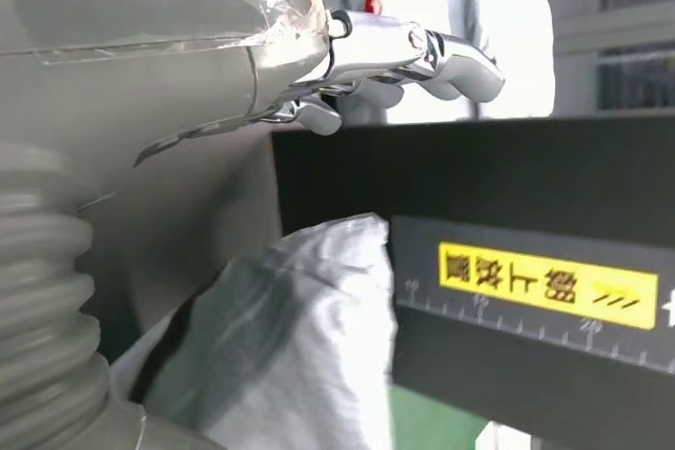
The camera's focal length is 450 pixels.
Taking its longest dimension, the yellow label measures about 9.2cm.
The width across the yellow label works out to 2.2cm.
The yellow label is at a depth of 18.0cm.
